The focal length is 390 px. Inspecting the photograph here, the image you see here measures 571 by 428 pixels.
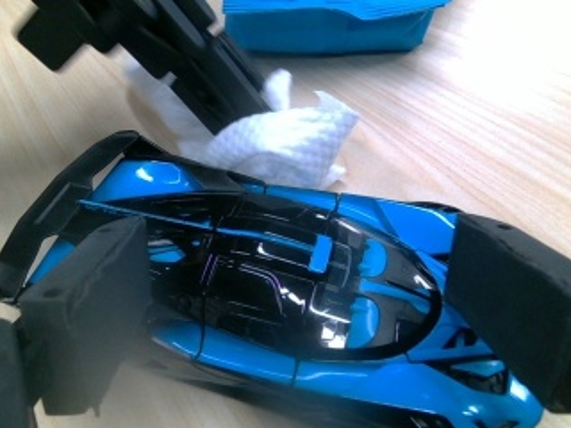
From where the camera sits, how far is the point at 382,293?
0.10 meters

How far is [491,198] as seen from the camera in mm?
153

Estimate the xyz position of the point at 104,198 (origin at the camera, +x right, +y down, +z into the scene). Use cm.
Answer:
(-5.8, -0.5, 12.2)

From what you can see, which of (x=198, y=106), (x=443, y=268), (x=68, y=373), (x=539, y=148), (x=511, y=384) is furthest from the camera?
(x=539, y=148)

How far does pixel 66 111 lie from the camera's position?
204 millimetres

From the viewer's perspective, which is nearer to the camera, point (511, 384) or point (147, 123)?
point (511, 384)

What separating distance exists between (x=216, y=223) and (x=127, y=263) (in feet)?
0.12

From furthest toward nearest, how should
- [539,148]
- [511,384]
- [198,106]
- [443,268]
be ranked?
[539,148]
[198,106]
[443,268]
[511,384]

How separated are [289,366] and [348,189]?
8.5cm

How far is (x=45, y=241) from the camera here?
0.371ft

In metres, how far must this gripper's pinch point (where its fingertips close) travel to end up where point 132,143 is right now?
0.07

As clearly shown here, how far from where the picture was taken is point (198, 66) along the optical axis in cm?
13.3

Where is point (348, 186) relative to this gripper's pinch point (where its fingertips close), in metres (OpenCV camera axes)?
(0.023, -0.018, 0.047)

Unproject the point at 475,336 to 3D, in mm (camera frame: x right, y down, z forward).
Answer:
(42, 27, 87)

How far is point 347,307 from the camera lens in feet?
0.32

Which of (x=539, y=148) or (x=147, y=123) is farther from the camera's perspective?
(x=147, y=123)

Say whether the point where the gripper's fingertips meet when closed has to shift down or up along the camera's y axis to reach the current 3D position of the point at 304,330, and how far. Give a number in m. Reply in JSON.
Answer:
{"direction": "down", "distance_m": 0.022}

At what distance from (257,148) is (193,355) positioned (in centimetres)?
6.2

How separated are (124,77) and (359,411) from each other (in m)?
0.21

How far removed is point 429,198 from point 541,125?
7.2 centimetres

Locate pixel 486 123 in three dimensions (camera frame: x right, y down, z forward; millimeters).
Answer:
(91, -41, 181)

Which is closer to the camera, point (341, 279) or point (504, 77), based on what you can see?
point (341, 279)

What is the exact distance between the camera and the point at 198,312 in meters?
0.10

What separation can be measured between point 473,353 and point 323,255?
0.129 feet

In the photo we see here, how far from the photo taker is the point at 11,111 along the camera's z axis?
0.21 metres

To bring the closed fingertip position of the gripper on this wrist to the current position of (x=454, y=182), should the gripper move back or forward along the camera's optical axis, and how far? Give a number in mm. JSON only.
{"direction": "forward", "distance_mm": 46}

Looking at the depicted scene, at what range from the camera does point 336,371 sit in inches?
3.59
